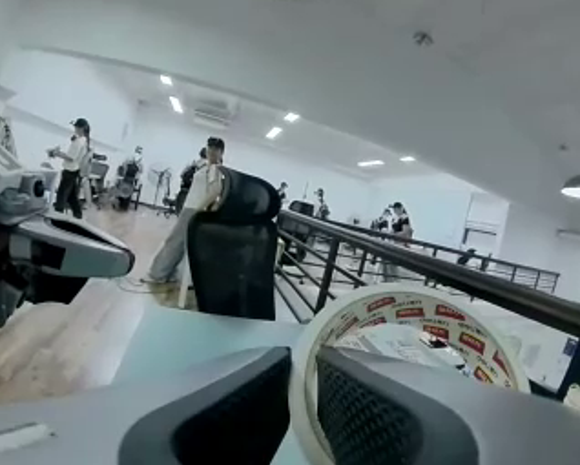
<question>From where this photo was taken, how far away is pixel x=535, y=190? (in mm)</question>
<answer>About 4132 mm</answer>
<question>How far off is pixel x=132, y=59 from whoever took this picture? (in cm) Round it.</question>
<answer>About 244 cm</answer>
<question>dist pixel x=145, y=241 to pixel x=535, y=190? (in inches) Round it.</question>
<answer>About 276 in</answer>
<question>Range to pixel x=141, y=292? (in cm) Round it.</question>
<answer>About 251 cm</answer>
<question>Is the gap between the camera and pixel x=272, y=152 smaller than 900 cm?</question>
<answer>Yes</answer>
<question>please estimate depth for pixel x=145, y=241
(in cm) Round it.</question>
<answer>About 411 cm</answer>
